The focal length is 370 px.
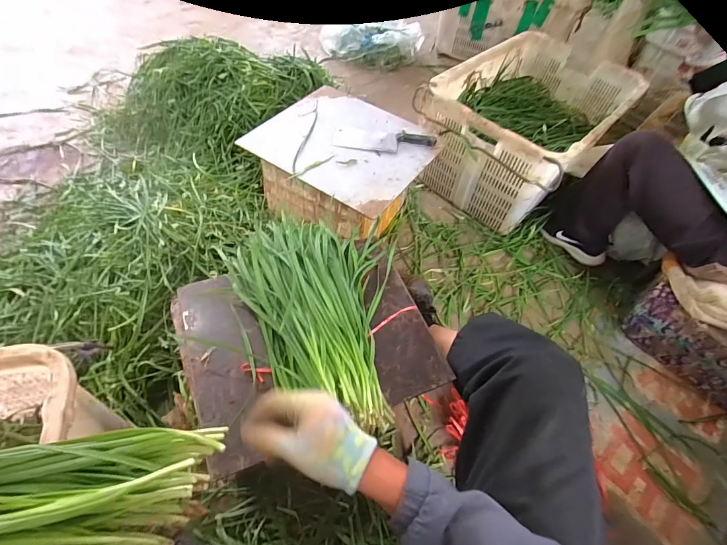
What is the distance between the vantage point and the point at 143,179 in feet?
3.811

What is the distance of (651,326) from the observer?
99.1 cm

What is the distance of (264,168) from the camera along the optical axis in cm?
103.9

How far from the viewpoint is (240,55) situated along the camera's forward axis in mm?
1364

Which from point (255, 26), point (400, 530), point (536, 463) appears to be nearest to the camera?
point (400, 530)

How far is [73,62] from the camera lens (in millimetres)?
1716

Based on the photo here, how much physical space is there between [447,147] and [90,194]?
1143 millimetres

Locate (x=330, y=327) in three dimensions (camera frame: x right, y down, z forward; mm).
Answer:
(-58, 96, 636)

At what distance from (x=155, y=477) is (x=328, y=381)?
0.987 ft

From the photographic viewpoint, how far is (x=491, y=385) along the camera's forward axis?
0.533 metres

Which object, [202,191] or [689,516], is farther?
[202,191]

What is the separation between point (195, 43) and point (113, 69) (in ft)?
2.155

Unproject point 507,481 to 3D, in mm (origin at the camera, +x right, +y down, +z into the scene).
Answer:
(187, 271, 476)

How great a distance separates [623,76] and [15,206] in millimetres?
1947

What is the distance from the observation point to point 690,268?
2.793 feet

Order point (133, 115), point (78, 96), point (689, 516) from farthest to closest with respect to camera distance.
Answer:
point (78, 96) > point (133, 115) > point (689, 516)

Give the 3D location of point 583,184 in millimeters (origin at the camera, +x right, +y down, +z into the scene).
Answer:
(608, -241, 1011)

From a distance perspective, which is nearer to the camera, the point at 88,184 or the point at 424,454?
the point at 424,454

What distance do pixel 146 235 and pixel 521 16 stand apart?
5.558 ft

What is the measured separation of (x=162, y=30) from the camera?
1.932 meters

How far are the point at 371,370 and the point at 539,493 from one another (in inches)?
11.12

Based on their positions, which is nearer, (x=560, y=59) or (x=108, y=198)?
(x=108, y=198)

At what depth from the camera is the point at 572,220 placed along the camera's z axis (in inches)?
42.30
